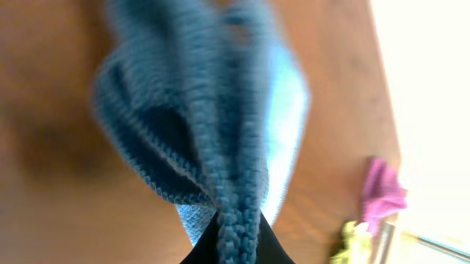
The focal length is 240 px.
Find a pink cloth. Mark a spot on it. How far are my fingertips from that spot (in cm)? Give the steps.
Where the fingertips would meet: at (234, 216), depth ~ 9.5 cm
Pink cloth: at (384, 193), depth ~ 48.0 cm
Ahead = object depth - fingertip depth = 48.0 - 9.5 = 38.5 cm
Right of the fingertips ~ 30.1 cm
Down from the fingertips ~ 9.0 cm
Straight-line distance = sqrt(ahead**2 + right**2 + down**2) = sqrt(38.5**2 + 30.1**2 + 9.0**2) = 49.7 cm
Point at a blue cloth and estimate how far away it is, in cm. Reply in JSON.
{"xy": [203, 98], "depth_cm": 11.2}
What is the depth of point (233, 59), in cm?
13.8
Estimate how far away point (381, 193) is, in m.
0.479
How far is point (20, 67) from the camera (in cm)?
9.1
